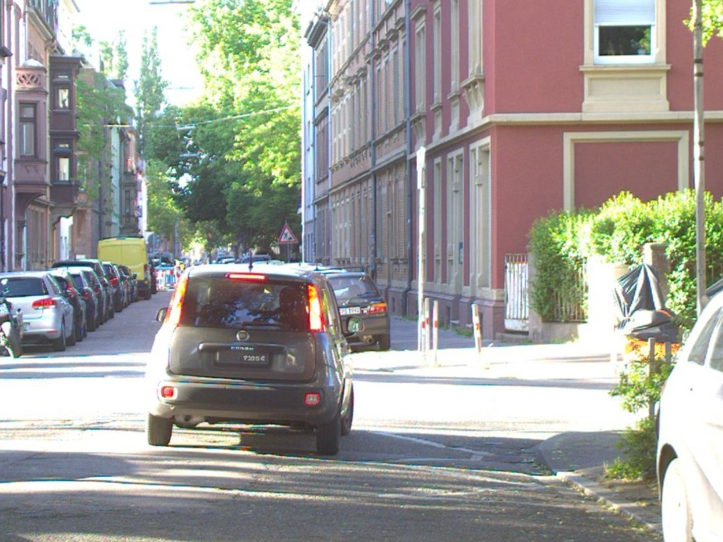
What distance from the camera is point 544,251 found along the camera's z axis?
4259 centimetres

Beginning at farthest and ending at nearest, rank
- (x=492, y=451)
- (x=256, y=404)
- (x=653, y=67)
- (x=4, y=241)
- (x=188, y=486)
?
(x=4, y=241) > (x=653, y=67) > (x=492, y=451) > (x=256, y=404) > (x=188, y=486)

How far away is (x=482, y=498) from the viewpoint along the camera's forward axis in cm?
1659

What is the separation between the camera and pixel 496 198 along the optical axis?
46.0m

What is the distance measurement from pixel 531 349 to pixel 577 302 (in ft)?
9.46

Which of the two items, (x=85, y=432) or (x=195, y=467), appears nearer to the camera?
(x=195, y=467)

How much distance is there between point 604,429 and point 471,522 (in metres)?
8.69

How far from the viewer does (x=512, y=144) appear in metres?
43.5

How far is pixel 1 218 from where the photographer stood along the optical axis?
72.5 m

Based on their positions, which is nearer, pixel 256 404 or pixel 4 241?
pixel 256 404

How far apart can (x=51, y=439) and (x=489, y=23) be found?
27.3m

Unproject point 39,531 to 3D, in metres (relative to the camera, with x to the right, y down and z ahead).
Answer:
(-1.82, 1.47, 13.43)

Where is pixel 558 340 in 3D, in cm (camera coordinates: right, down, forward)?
(339, 119, 4107)

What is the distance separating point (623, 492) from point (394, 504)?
225 cm

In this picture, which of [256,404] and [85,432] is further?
[85,432]

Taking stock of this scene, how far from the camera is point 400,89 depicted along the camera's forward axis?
70852 millimetres

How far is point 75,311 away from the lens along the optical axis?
42256 millimetres

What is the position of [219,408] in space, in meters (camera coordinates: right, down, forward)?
(-1.13, 1.08, 18.92)

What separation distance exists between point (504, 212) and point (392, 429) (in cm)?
2300

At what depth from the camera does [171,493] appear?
621 inches

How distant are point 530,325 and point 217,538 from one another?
29.1 m

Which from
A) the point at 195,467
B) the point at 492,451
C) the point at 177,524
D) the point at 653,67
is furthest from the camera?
the point at 653,67

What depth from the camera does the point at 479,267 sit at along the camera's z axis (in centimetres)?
4939
